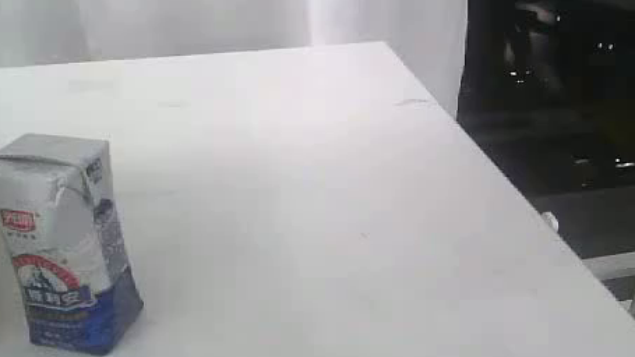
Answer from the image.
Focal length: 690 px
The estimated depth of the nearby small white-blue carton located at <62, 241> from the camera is 31.5 cm.
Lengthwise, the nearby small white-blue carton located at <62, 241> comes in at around 11.0 cm.
